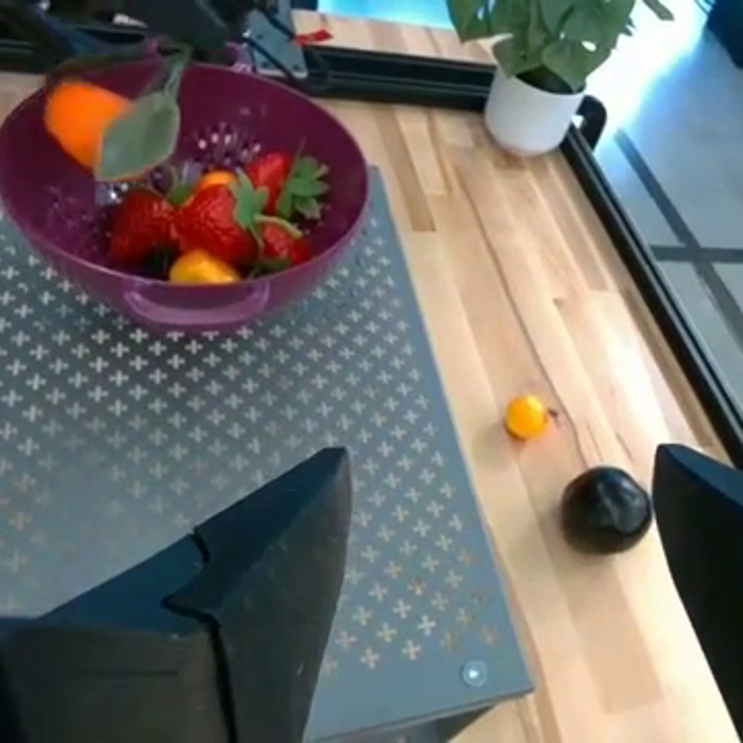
distance, fingertips to the green leaf ... 25.7 cm
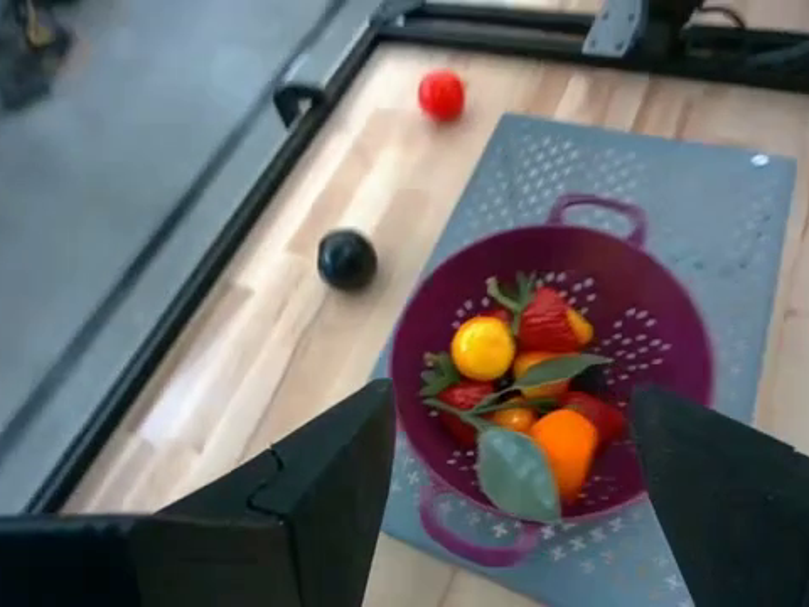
distance, fingertips to the colander at (661, 338) ... 19.6 cm
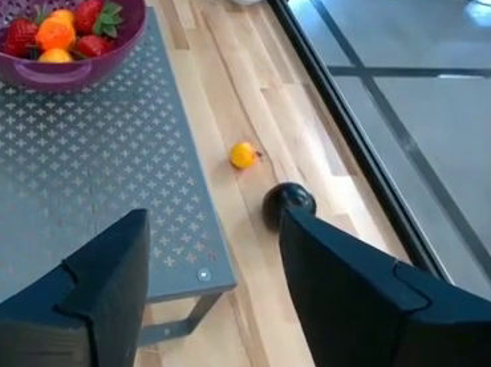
distance, fingertips to the colander at (48, 8) ... 34.6 cm
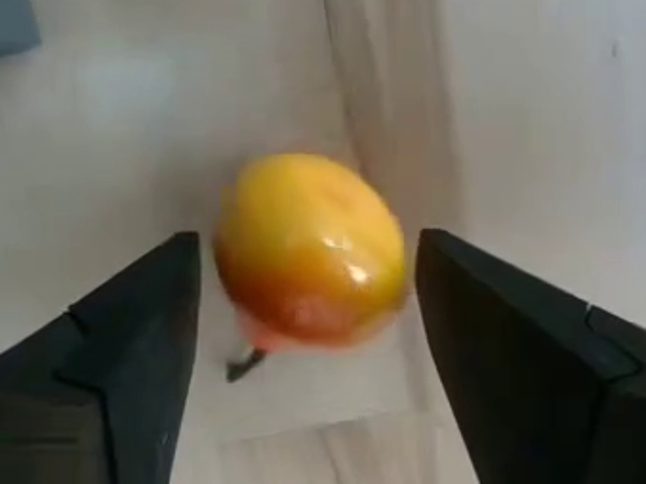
distance, fingertips to the yellow-orange toy fruit ... 1.8 cm
